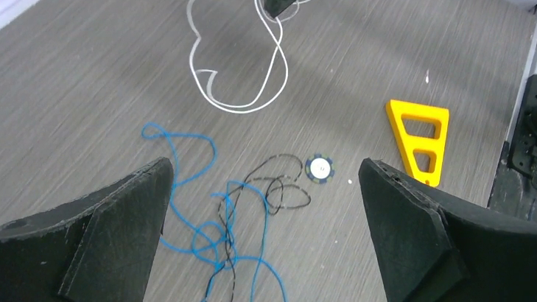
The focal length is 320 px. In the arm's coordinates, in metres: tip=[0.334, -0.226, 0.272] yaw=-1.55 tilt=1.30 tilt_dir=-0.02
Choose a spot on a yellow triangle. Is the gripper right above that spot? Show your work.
Yellow triangle: at (404, 110)
Going straight down, the gripper lands at: (243, 229)
Offset right in the picture ≈ 0.231 m
Offset up in the picture ≈ 0.168 m
Picture right, in the arm's axes = (cos(yaw), sin(yaw)) = (cos(-1.55), sin(-1.55)) = (0.021, -1.000)
Picture up, in the arm's axes = (-sin(yaw), cos(yaw)) = (1.000, 0.021)
Move = offset right × picture right + offset up × picture up = 0.231 × (0.021, -1.000) + 0.168 × (1.000, 0.021) = (0.173, -0.227) m
Target = tip + move = (0.334, -0.226) + (0.173, -0.227) = (0.507, -0.453) m
Distance to move = √(0.173² + (-0.227)²) = 0.285 m
Lined up (within 0.02 m)? 0.285 ≥ 0.02, so no
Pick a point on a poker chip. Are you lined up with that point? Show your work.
Poker chip: at (319, 163)
Going straight down, the gripper lands at: (243, 229)
Offset right in the picture ≈ 0.099 m
Offset up in the picture ≈ 0.085 m
Picture right, in the arm's axes = (cos(yaw), sin(yaw)) = (cos(-1.55), sin(-1.55)) = (0.021, -1.000)
Picture up, in the arm's axes = (-sin(yaw), cos(yaw)) = (1.000, 0.021)
Move = offset right × picture right + offset up × picture up = 0.099 × (0.021, -1.000) + 0.085 × (1.000, 0.021) = (0.087, -0.097) m
Target = tip + move = (0.334, -0.226) + (0.087, -0.097) = (0.421, -0.323) m
Distance to move = √(0.087² + (-0.097)²) = 0.130 m
Lined up (within 0.02 m)? 0.130 ≥ 0.02, so no
